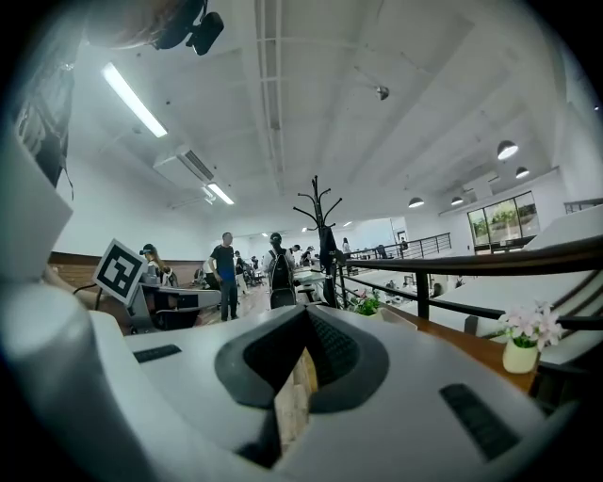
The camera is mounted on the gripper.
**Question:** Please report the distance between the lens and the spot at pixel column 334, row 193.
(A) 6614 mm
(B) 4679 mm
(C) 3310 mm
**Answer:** B

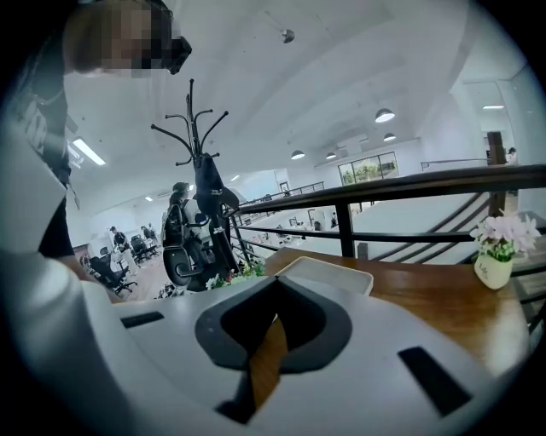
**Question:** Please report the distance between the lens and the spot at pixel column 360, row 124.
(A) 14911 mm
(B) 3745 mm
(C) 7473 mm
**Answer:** B

